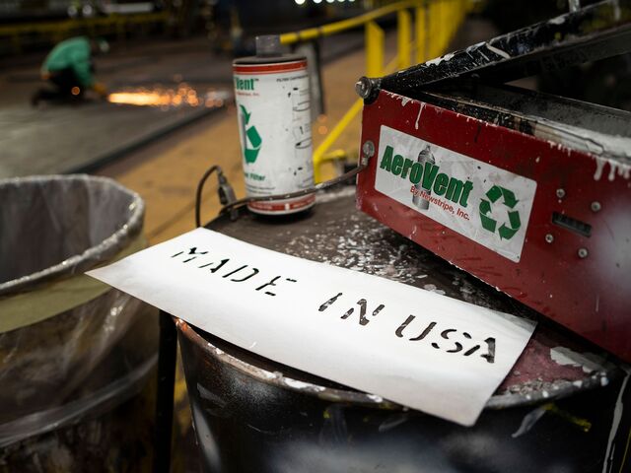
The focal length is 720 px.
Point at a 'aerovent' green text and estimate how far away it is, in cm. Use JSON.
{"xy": [427, 176], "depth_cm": 89.5}
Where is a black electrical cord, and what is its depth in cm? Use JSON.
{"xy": [239, 203], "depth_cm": 110.4}
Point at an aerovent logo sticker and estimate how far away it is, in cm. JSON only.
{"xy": [455, 191], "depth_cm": 86.0}
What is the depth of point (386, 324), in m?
0.834
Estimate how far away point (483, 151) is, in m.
0.816
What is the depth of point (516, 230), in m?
0.802
